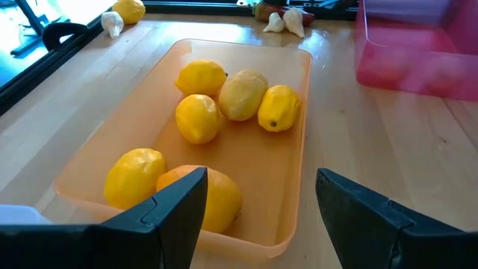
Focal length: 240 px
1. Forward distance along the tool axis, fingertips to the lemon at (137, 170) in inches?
3.4 in
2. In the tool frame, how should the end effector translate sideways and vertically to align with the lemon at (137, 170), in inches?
left 3.9 in, down 1.6 in
